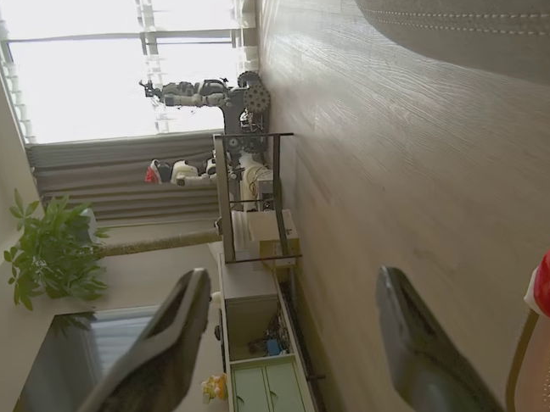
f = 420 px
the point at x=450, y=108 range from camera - 0.8 metres
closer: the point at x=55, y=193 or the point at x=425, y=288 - the point at x=425, y=288
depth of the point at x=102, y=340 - 2.9 metres
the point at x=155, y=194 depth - 4.2 metres
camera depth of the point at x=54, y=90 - 4.0 metres
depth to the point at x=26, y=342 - 3.1 metres
